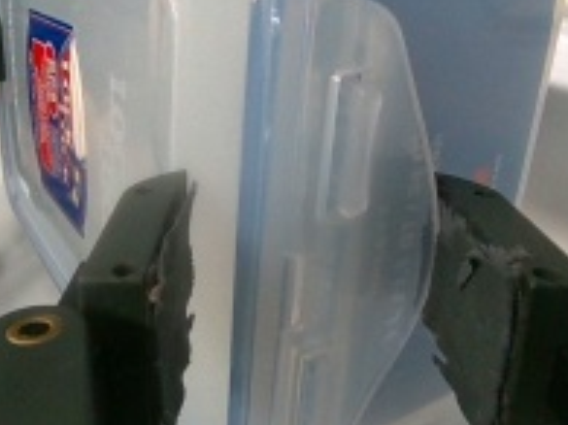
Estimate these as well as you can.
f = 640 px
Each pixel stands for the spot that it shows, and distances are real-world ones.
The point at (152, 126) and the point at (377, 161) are 5.5 cm apart.
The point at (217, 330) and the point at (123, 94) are 7.1 cm apart.
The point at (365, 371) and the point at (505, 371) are 3.2 cm apart.
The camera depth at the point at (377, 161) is 9.0 cm.
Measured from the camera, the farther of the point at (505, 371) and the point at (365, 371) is the point at (365, 371).
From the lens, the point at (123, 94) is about 14.5 cm away.
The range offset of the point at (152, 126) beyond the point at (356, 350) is 2.4 cm.
